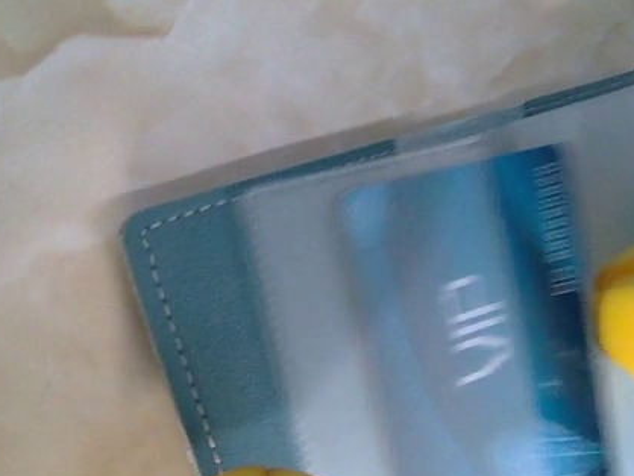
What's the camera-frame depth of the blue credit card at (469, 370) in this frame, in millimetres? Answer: 117 mm
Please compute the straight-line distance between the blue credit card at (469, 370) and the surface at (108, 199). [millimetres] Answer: 75 mm
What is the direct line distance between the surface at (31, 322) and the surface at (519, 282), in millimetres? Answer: 91 mm
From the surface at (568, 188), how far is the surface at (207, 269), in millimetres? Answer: 78 mm
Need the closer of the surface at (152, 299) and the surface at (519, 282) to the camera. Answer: the surface at (152, 299)
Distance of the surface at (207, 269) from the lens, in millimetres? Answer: 98 mm
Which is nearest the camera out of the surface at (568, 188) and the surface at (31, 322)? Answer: the surface at (31, 322)
